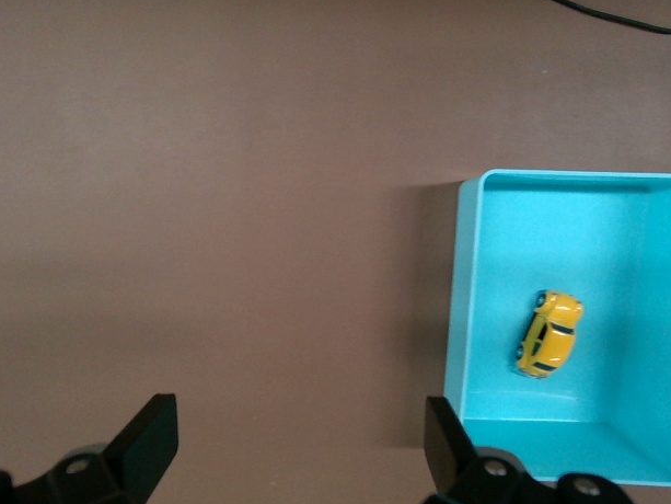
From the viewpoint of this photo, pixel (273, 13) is 482 mm away.
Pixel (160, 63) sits 491 mm from the camera.
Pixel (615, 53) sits 486 mm from the camera.
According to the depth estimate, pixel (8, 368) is 551 mm from the camera.
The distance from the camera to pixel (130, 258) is 527 mm.
